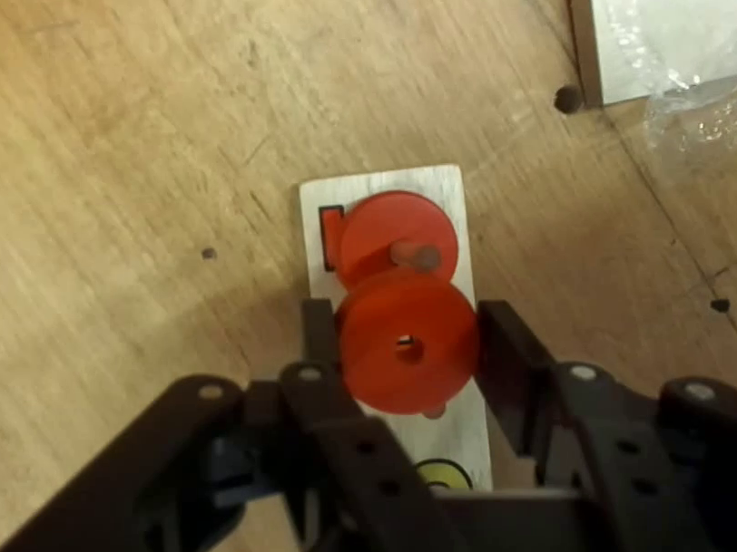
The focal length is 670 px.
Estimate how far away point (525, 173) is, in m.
0.229
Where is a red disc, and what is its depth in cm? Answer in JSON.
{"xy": [395, 217], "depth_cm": 20.8}
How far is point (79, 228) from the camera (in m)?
0.227
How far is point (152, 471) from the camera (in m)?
0.097
